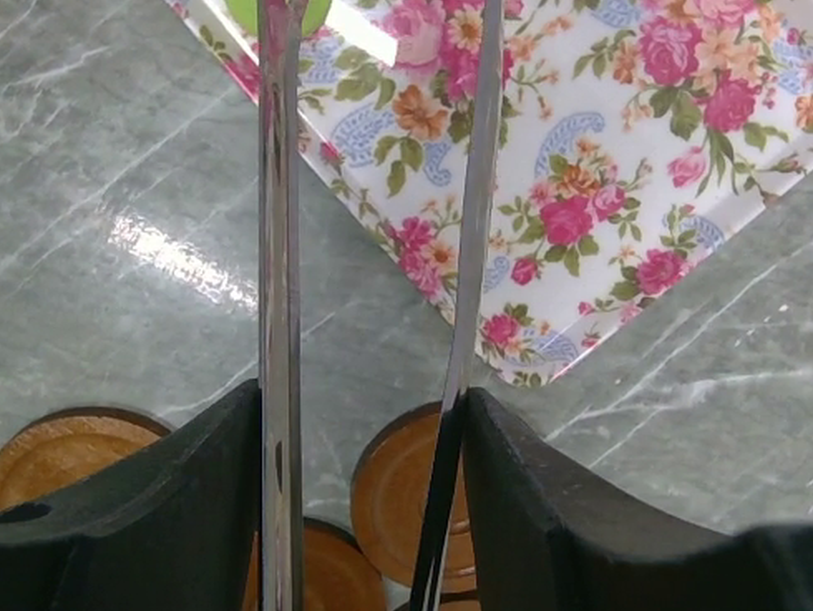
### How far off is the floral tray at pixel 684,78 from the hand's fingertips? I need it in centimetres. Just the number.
23.7

